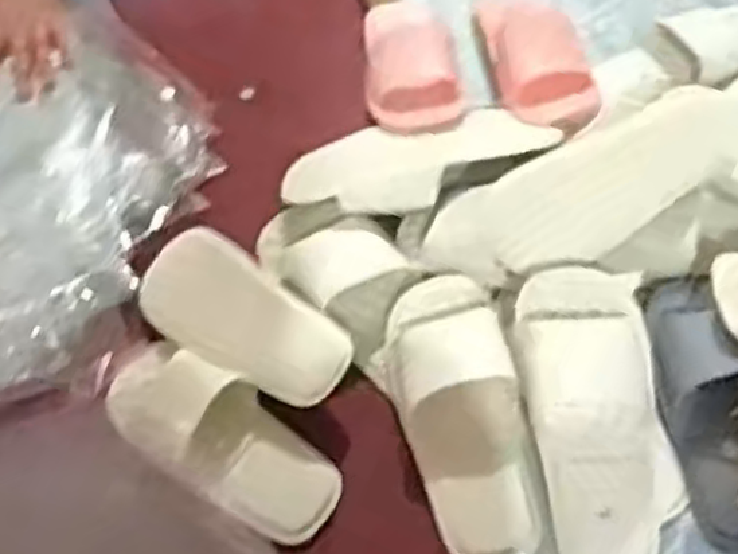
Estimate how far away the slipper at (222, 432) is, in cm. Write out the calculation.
Opposite edges: (119, 364), (331, 516)
Actual size parallel to the image plane ≈ 21.3 cm
Size in pixels = sqrt((331 - 119)^2 + (516 - 364)^2) = 261 px
Focal length ≈ 970 px
Distance = focal length * actual size / size in pixels = 970 * 21.3 / 261 = 79.2 cm
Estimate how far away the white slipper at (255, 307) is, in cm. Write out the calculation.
Opposite edges: (154, 258), (338, 385)
Actual size parallel to the image plane ≈ 19.7 cm
Size in pixels = sqrt((338 - 154)^2 + (385 - 258)^2) = 224 px
Distance = focal length * actual size / size in pixels = 970 * 19.7 / 224 = 85.3 cm
